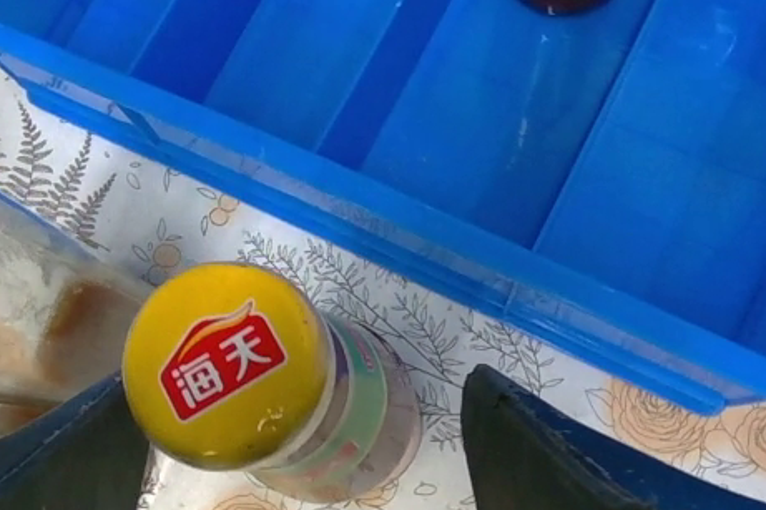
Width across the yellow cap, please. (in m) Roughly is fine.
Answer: 0.03 metres
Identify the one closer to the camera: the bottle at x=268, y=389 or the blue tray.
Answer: the bottle
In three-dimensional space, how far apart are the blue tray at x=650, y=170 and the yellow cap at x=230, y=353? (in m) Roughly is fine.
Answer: 0.24 metres
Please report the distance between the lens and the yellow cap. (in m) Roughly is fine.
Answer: 0.11 metres
